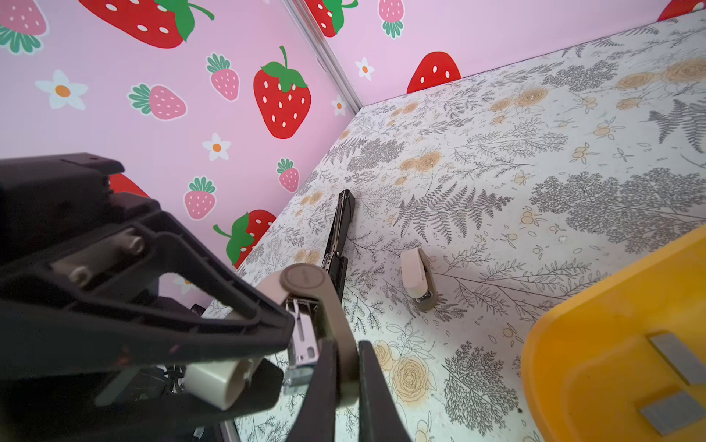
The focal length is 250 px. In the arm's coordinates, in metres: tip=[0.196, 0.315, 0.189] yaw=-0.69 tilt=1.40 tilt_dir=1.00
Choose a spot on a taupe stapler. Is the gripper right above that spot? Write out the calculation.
Taupe stapler: pixel (305, 279)
Going straight down, the gripper lands at: (346, 356)
Gap right in the picture: about -0.017 m
Gap up in the picture: about 0.034 m
Picture right, in the arm's axes = (cos(yaw), sin(yaw)) = (cos(-0.69), sin(-0.69)) = (0.771, -0.637)
Picture up, in the arm's axes = (-sin(yaw), cos(yaw)) = (0.637, 0.771)
Move = gap right * picture right + gap up * picture up = -0.017 * (0.771, -0.637) + 0.034 * (0.637, 0.771) = (0.009, 0.037) m
Target = tip + move = (0.196, 0.315) + (0.009, 0.037) = (0.205, 0.352) m
Length of the move = sqrt(0.009^2 + 0.037^2) = 0.038 m
Lined up (within 0.02 m)? 0.038 >= 0.02, so no
